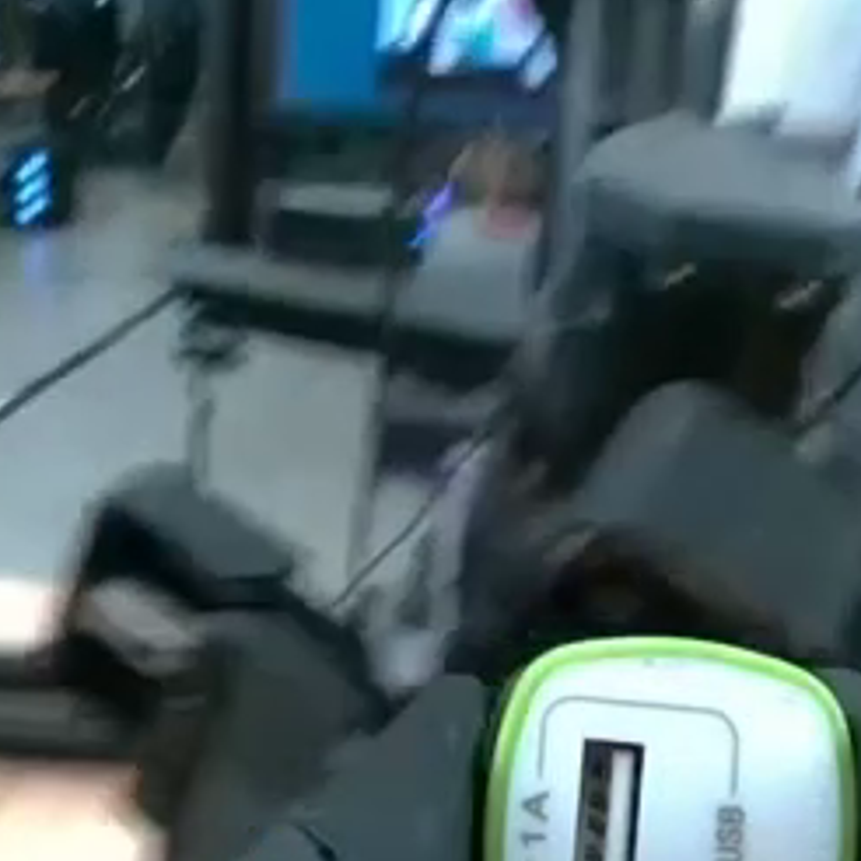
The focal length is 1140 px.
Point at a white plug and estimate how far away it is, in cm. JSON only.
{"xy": [673, 771], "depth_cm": 8.7}
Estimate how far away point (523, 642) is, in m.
0.199
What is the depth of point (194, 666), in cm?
19.0
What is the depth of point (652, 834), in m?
0.086
